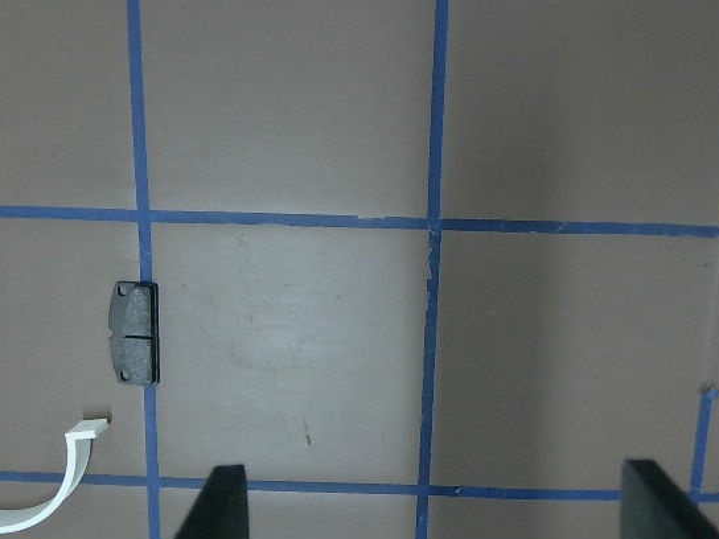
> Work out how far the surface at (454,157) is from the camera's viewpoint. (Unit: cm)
48.9 centimetres
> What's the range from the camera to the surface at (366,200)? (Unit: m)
0.499 metres
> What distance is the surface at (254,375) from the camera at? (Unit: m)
0.533 metres
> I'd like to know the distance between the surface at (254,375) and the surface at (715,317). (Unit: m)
0.393 metres
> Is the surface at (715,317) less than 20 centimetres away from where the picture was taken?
no
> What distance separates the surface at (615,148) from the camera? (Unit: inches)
18.9 inches
